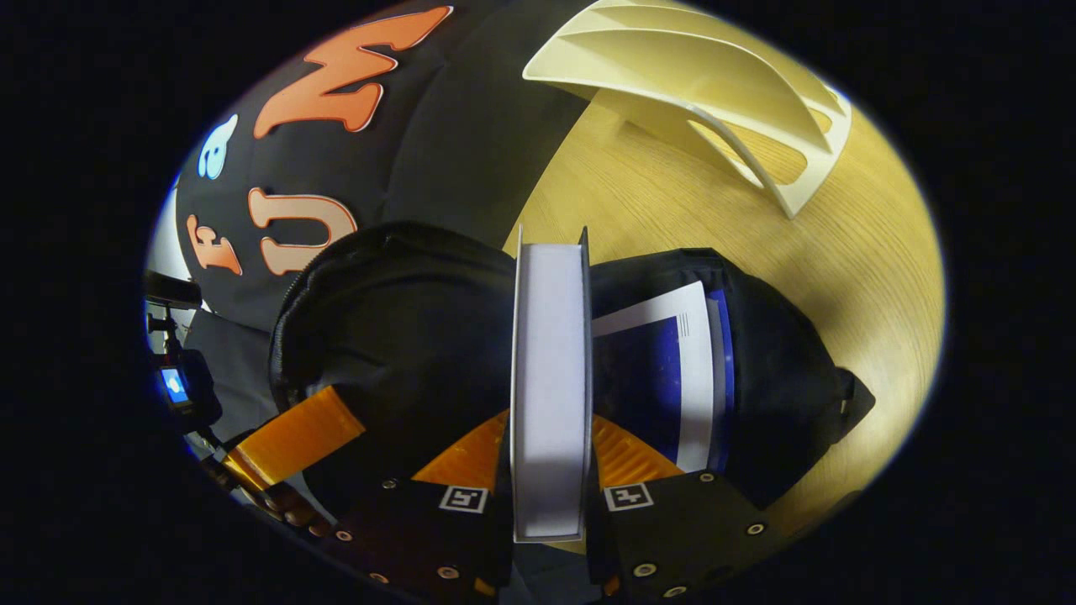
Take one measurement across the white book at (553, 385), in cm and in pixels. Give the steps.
Actual size ≈ 3.7 cm
Edges: (512, 385), (590, 385)
Size in the image = 590 − 512 = 78 px
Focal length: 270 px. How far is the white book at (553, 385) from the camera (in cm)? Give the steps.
Distance from the camera = focal length × actual size ÷ size in the image = 270 × 3.7 ÷ 78 = 12.8 cm
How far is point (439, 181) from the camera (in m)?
0.450
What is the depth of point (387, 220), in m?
0.482
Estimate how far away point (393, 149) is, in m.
0.350
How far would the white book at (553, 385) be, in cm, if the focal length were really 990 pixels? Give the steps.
Distance from the camera = focal length × actual size ÷ size in the image = 990 × 3.7 ÷ 78 = 47.0 cm
